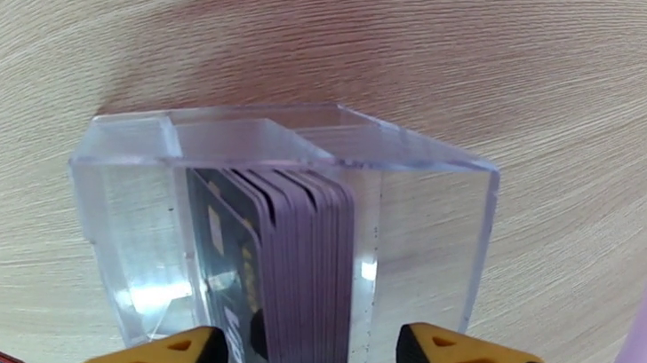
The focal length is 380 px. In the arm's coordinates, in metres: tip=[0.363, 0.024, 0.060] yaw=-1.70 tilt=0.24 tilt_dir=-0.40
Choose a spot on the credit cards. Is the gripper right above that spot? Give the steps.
Credit cards: at (295, 270)
Spot straight below the gripper: (316, 343)
Offset right in the image ≈ -0.005 m
Offset up in the image ≈ 0.033 m
Image right, in the arm's axes = (cos(yaw), sin(yaw)) = (cos(-1.70), sin(-1.70)) = (-0.129, -0.992)
Image up, in the arm's axes = (-sin(yaw), cos(yaw)) = (0.992, -0.129)
Move = offset right × image right + offset up × image up = -0.005 × (-0.129, -0.992) + 0.033 × (0.992, -0.129) = (0.033, 0.001) m
Target = tip + move = (0.363, 0.024) + (0.033, 0.001) = (0.396, 0.025) m
Length of the move = √(0.033² + 0.001²) = 0.033 m
Lined up (within 0.02 m)? 0.033 ≥ 0.02, so no
